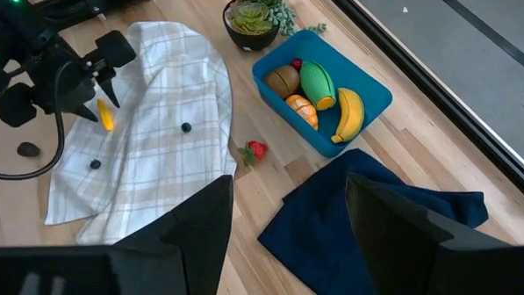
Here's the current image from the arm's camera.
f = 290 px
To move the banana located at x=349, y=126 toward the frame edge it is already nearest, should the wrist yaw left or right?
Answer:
left
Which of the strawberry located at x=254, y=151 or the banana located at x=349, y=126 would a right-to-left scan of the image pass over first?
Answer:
the banana
